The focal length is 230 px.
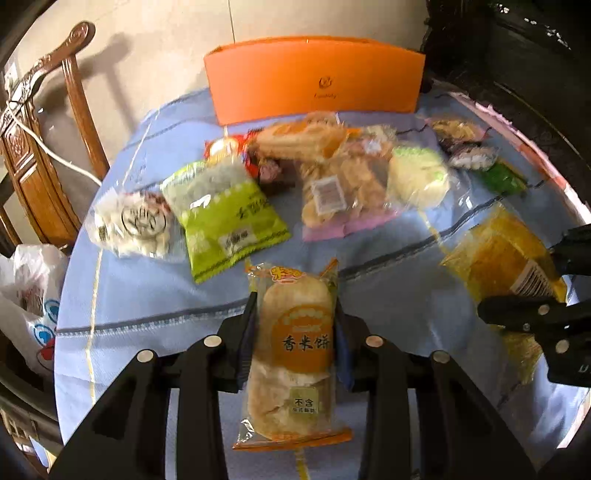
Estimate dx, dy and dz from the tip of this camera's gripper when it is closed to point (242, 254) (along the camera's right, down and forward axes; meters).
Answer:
(-0.037, -0.027, 0.035)

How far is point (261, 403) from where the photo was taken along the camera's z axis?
0.081m

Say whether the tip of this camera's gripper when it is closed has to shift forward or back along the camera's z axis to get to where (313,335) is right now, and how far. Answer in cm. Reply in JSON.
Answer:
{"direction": "back", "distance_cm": 3.9}

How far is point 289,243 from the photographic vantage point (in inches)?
6.77

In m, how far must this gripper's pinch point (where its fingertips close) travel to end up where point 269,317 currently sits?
0.034

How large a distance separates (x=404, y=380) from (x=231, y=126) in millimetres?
339

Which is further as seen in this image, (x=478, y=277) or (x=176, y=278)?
(x=176, y=278)

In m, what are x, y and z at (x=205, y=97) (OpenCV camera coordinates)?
(-0.184, -0.310, 0.384)

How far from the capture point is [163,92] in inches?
15.02

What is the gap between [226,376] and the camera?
6.5 cm

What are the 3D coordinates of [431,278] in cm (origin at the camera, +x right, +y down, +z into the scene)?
(10.4, 2.6, 14.8)

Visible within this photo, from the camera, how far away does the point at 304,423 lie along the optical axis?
7.5cm

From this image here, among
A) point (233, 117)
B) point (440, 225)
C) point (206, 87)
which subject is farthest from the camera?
point (206, 87)

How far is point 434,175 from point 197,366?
0.203 metres

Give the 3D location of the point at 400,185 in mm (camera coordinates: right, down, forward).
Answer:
(89, -49, 170)

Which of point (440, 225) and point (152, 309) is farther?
point (440, 225)

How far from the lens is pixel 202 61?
1.163 feet

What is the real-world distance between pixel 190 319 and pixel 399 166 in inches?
7.85

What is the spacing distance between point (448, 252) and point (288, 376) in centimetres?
15.9

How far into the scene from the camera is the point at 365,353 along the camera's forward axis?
7.4 cm

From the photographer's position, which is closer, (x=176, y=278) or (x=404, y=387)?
(x=404, y=387)

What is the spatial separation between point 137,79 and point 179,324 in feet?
1.808

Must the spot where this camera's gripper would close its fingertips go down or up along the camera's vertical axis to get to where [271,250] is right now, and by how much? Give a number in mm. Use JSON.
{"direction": "up", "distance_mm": 30}

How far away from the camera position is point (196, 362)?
0.212 feet

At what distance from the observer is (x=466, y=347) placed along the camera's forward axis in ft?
0.377

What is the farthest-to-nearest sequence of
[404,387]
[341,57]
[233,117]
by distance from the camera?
[233,117], [341,57], [404,387]

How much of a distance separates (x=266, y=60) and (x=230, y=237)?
0.238 m
